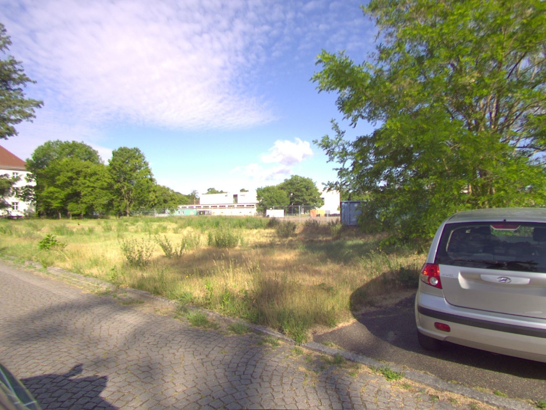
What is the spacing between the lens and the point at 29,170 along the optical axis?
73979 mm

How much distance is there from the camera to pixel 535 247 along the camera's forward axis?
134 inches

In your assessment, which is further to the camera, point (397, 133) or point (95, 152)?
point (95, 152)

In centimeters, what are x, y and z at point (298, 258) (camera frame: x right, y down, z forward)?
(73, 149, 970)

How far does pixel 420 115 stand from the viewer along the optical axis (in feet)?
21.4

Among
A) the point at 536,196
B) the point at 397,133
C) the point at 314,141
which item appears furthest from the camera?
the point at 314,141

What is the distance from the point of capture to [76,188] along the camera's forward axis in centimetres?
5902

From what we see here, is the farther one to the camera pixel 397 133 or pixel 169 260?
pixel 169 260

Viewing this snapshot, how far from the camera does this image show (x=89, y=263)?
957 cm

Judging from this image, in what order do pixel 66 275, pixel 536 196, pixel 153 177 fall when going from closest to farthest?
pixel 536 196 → pixel 66 275 → pixel 153 177

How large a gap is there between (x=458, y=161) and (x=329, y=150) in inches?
171

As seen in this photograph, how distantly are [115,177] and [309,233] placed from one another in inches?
1632

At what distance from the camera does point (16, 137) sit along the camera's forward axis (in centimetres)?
4953

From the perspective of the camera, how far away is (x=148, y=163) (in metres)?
55.6

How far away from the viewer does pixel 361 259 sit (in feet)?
28.0

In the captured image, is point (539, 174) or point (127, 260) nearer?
point (539, 174)

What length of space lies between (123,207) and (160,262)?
1813 inches

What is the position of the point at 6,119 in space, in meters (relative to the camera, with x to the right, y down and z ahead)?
(-37.84, -11.85, 48.25)

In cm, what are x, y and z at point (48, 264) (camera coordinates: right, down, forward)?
(-646, 168, 979)

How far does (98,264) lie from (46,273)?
141 centimetres

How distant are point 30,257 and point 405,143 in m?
11.8

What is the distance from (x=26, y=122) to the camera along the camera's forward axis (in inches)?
2078

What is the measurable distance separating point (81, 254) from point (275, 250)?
236 inches
